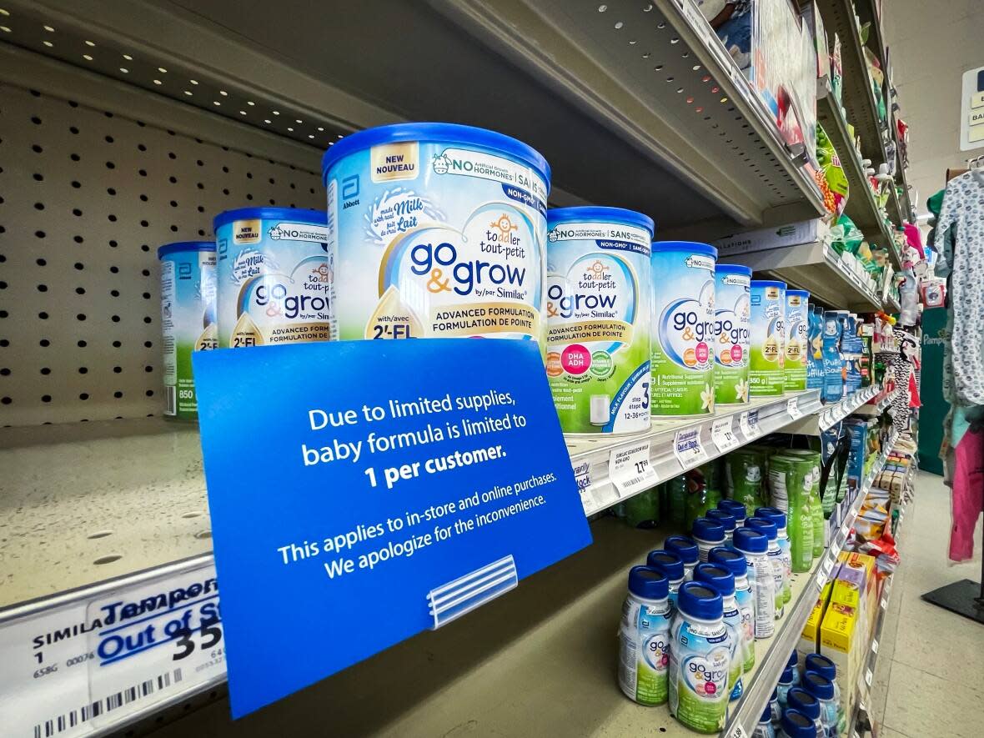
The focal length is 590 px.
Check: the blue plastic lid near (435, 137) nearer than 17 centimeters to camera? Format: JSON
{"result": false}

Tell me how far into the scene the spot at pixel (377, 434) sits, measured from the camera. Give it in cm. No need to be exact. Format: JSON
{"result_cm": 27}

Measure the bottle with blue cap near (730, 620) to the green packaged product near (794, 504), straight line. Give it in cm. No need to be exact. Format: JSON
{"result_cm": 40}

